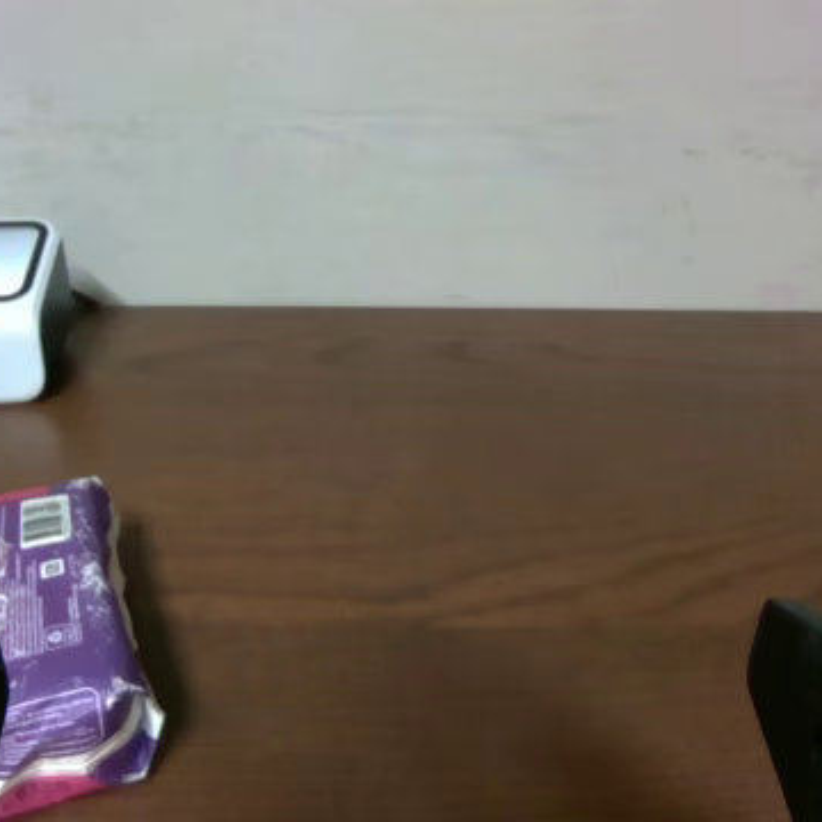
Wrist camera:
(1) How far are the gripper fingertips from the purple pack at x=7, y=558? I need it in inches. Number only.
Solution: 8.5
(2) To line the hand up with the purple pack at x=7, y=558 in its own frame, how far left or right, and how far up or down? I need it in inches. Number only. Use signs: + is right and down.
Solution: [-5.1, 3.5]
